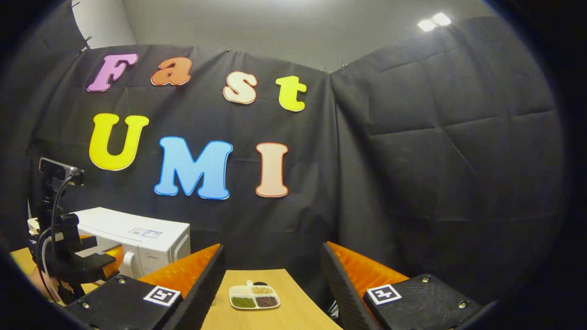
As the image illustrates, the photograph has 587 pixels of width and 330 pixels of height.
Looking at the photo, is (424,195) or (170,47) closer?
(424,195)

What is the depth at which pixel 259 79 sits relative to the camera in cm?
106.1

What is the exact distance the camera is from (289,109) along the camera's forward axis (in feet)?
3.51

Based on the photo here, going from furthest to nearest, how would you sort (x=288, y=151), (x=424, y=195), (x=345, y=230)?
(x=288, y=151) > (x=345, y=230) > (x=424, y=195)

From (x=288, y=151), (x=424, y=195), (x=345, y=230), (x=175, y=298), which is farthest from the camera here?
(x=288, y=151)

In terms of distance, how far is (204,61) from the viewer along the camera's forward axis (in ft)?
3.13

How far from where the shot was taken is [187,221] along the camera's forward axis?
79.0cm

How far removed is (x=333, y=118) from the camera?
41.82 inches

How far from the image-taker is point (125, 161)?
69.7 centimetres

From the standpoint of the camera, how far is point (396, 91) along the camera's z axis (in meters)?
0.70

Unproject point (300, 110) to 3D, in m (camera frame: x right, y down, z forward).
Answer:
(0.047, -0.355, 1.092)

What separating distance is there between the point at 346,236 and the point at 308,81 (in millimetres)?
1036

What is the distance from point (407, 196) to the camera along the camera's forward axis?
63.3 centimetres

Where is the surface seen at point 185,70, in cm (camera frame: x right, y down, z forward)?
(-61.3, -63.3, 89.3)

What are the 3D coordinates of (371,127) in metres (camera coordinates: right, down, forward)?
(0.345, -0.187, 0.804)

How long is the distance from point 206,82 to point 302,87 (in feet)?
1.89

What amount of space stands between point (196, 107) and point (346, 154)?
808 millimetres

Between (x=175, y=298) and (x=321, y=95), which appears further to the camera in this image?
(x=321, y=95)

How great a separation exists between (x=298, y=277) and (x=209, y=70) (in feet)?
4.69

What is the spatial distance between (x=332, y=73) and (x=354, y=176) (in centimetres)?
78.7

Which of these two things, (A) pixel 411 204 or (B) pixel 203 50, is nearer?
(A) pixel 411 204

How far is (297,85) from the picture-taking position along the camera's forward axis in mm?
1119

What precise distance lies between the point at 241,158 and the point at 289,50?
1208 millimetres
